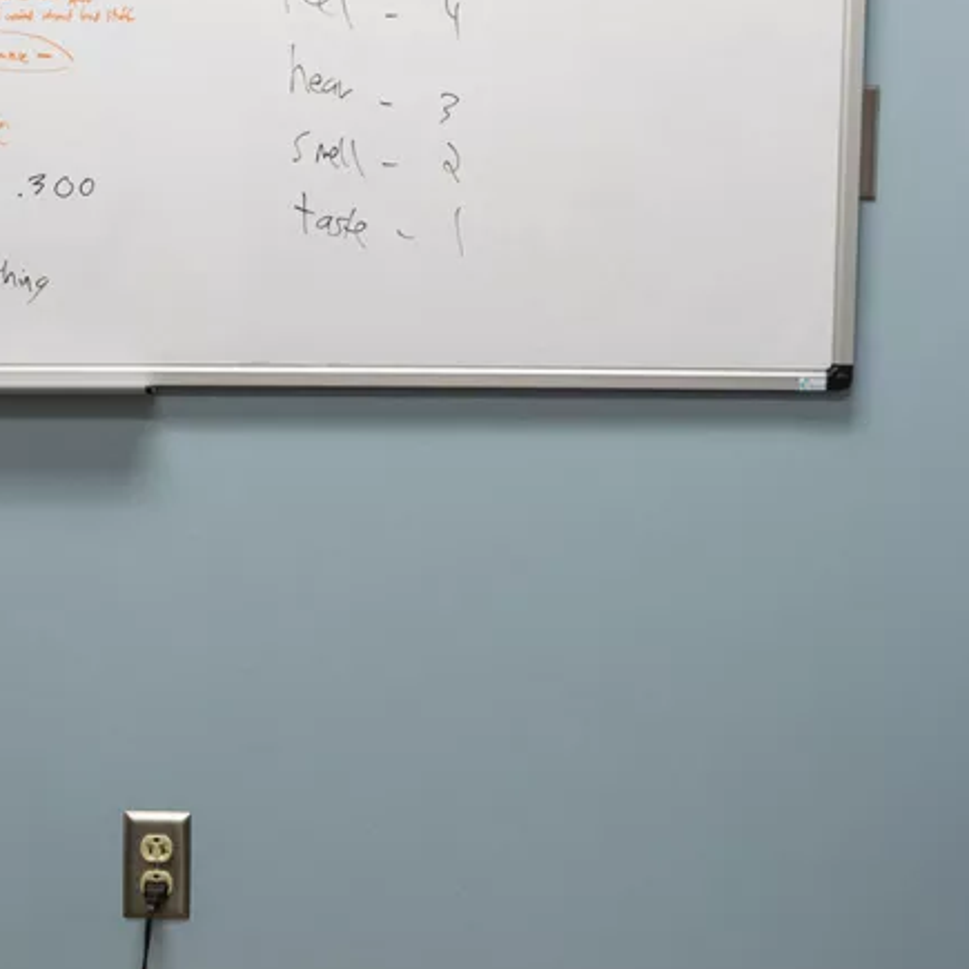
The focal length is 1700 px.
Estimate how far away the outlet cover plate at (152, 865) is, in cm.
203.5
